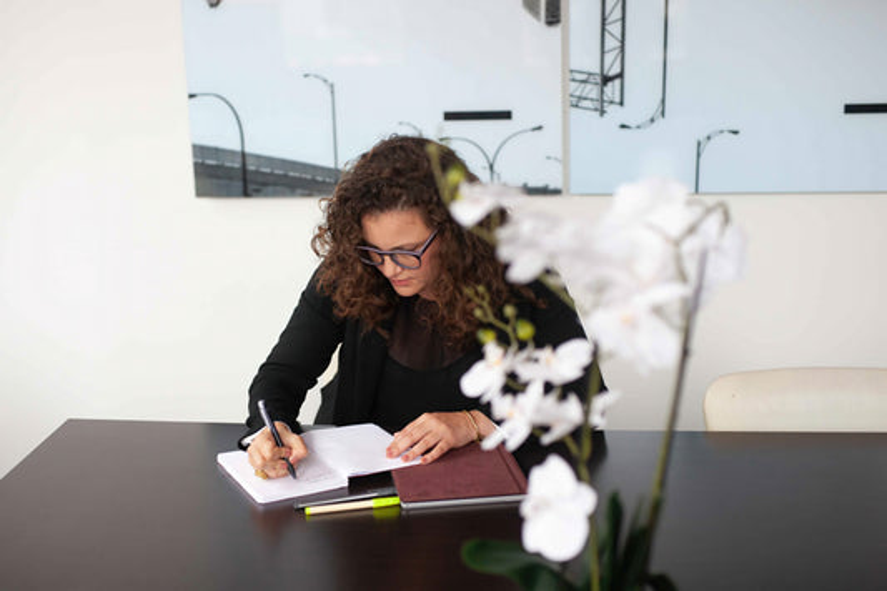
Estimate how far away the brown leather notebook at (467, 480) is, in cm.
127.7
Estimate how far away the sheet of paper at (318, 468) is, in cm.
138.2
